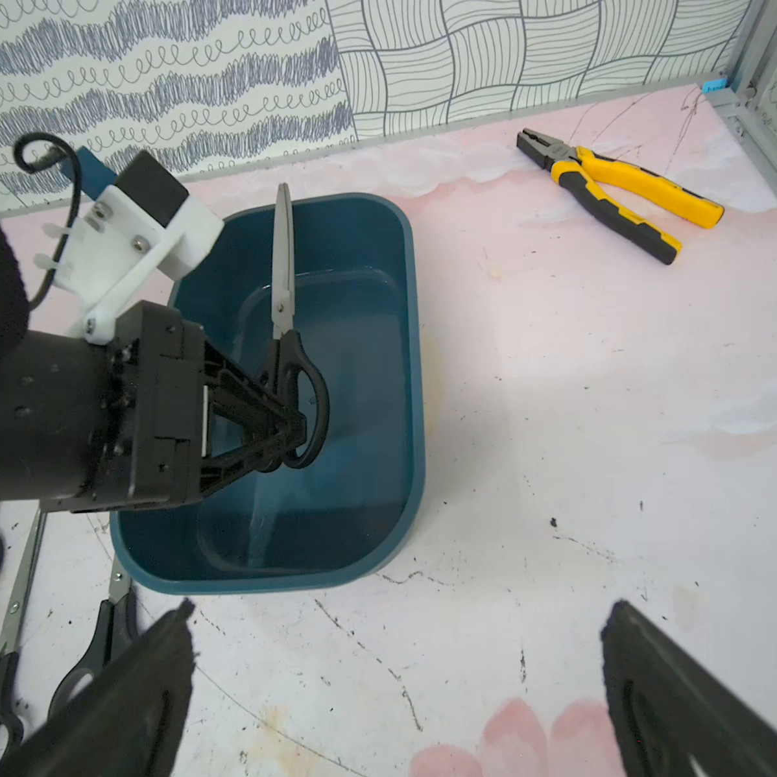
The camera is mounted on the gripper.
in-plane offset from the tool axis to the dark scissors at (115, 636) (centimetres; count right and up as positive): [-16.2, -14.8]
